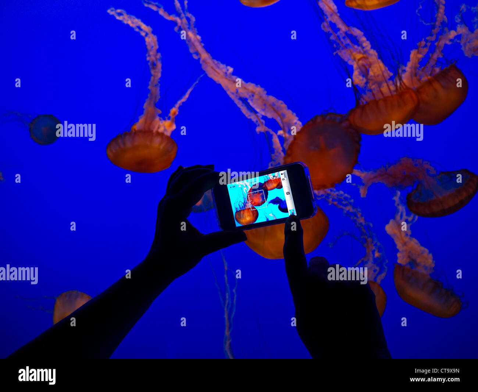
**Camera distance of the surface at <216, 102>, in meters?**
0.532

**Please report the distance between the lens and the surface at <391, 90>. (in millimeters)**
522

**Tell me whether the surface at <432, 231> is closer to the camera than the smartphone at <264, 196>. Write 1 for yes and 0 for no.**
0

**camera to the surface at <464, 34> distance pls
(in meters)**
0.516

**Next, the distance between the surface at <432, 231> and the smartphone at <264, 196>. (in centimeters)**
26.3

